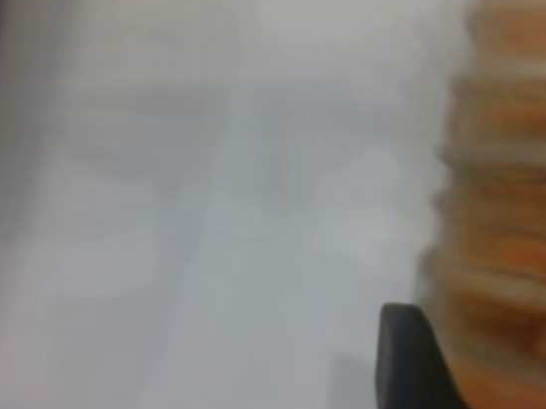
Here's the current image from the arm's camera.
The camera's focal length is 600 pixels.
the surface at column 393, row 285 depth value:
19.8 cm
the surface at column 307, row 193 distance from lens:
20.6 cm
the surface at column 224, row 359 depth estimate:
21.1 cm
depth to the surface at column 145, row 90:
22.4 cm
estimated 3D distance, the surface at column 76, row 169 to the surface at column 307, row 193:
9.1 cm
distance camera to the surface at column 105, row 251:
22.5 cm
